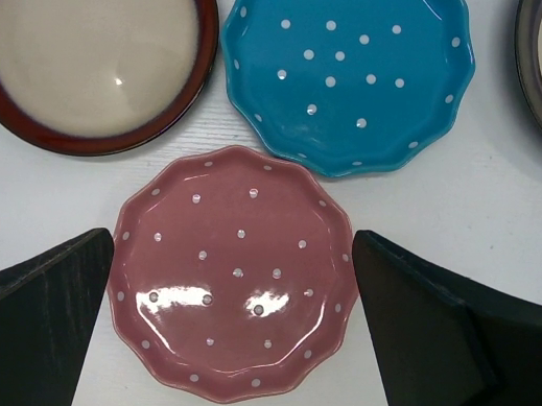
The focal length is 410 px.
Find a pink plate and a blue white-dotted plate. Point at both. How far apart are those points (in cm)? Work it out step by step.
Pink plate: at (232, 287), depth ≈ 33.3 cm
Blue white-dotted plate: at (350, 58), depth ≈ 32.9 cm
Offset across the image ≈ 20.9 cm
Depth offset = 33.3 − 32.9 = 0.4 cm
Distance = √(offset across the image² + depth offset²) = √(20.9² + 0.4²) = 20.9 cm
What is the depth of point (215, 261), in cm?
33.1
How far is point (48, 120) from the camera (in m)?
0.325
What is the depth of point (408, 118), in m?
0.327
